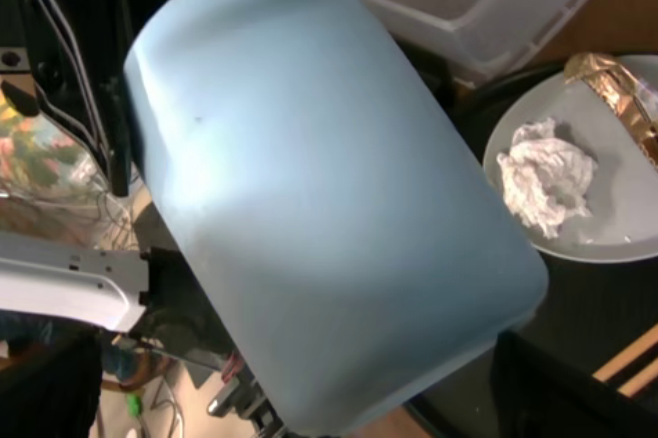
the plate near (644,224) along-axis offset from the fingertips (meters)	0.224
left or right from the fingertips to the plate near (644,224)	right
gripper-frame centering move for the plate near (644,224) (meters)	right 0.263 / down 0.093
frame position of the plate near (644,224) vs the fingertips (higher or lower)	higher
